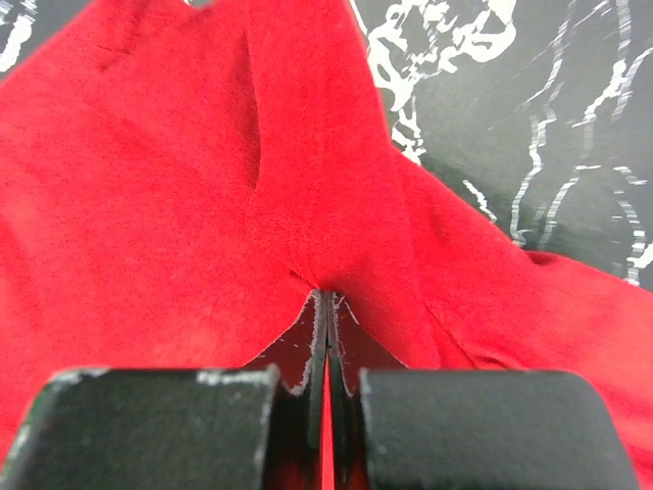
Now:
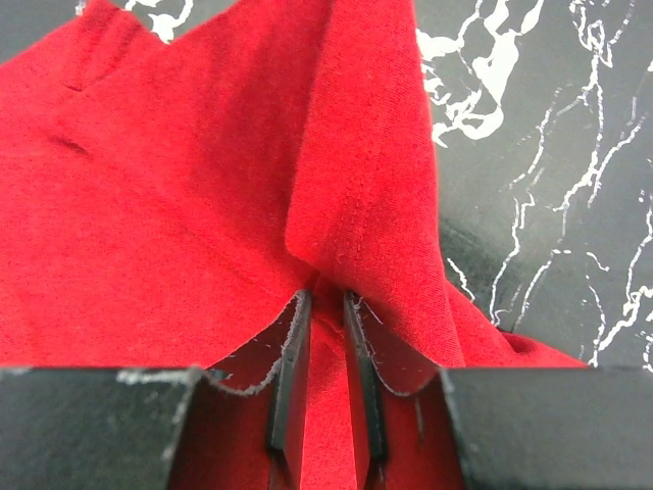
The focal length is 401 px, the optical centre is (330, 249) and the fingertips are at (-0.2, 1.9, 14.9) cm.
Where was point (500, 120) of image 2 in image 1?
[512, 38]
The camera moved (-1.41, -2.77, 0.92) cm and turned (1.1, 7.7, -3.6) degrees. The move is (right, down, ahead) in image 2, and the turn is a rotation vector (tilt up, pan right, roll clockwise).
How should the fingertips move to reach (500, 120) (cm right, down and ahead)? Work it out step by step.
In image 1: (512, 38)
Lens distortion: small
Corrected for the turn = (512, 38) rotated by (-1.1, -7.7, 3.6) degrees = (461, 68)
Parallax in y = 68 - 120 = -52 px
Pixels from centre = 68 - 249 = -181 px
Depth = (focal length * move down - pixels from centre * move ahead) / parallax = (401 * (-2.77) - (-181) * 0.92) / (-52) = (-1110.77 - (-166.52)) / (-52) = -944.25 / (-52) = 18.2 cm
Right of the camera = (x - centre x) * depth / focal length = (500 - 330) * 18.2 / 401 = 7.7 cm
Down from the camera = (y - centre y) * depth / focal length = (120 - 249) * 18.2 / 401 = -5.9 cm
Offset = (right, down, depth) - fingertips = (7.7, -5.9, 18.2) - (-0.2, 1.9, 14.9) = (7.9, -7.8, 3.3) cm
Between the fingers? no
